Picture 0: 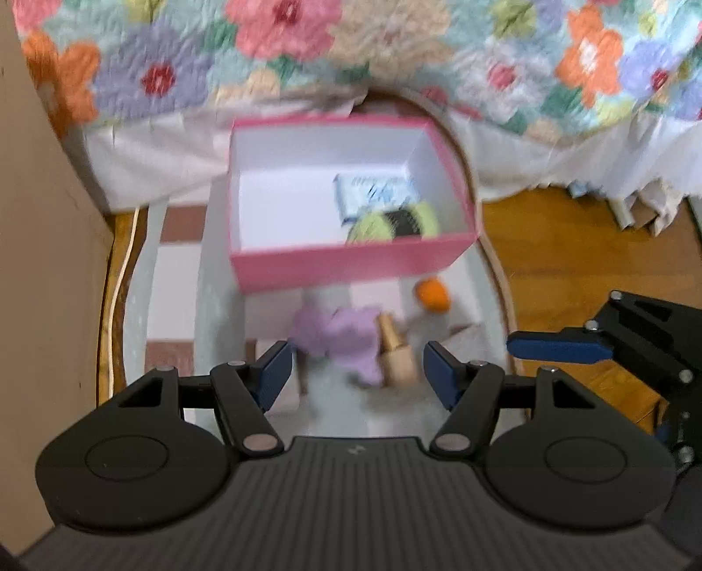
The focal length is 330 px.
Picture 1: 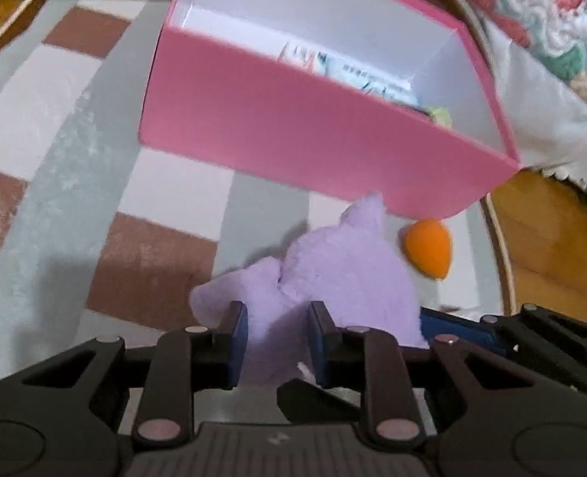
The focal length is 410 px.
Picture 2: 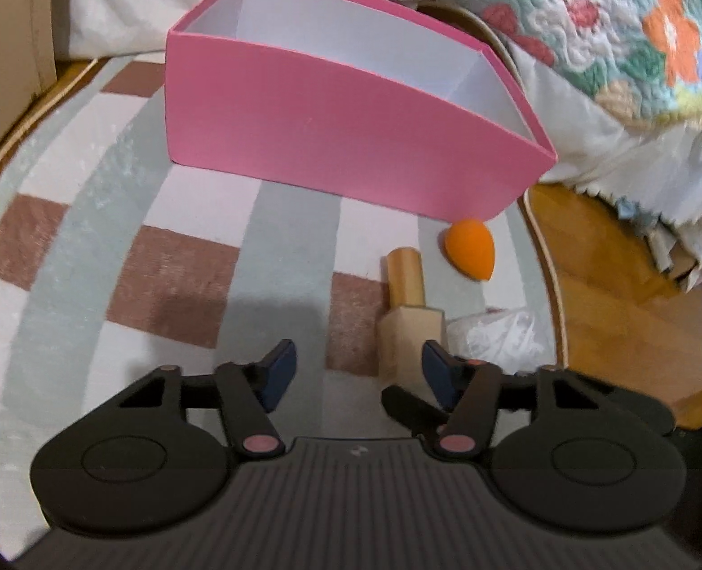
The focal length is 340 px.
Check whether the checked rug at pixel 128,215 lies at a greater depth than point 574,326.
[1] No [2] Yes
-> 1
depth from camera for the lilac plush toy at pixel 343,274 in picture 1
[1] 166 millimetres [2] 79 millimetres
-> 1
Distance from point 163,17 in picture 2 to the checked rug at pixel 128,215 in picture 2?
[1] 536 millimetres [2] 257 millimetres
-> 2
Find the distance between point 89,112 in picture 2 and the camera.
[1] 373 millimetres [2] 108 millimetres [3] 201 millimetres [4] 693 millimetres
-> 3
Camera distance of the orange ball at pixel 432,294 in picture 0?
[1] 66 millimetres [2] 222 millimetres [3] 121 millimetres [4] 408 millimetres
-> 4
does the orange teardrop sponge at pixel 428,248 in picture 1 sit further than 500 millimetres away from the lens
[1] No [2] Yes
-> 1
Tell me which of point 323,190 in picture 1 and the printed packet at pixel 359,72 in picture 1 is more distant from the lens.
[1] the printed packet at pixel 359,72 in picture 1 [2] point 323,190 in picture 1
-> 1
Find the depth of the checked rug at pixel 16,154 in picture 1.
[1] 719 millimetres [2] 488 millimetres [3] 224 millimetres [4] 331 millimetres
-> 3
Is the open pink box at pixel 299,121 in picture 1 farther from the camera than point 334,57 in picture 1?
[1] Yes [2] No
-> 2
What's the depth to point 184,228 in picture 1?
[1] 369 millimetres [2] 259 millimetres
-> 2
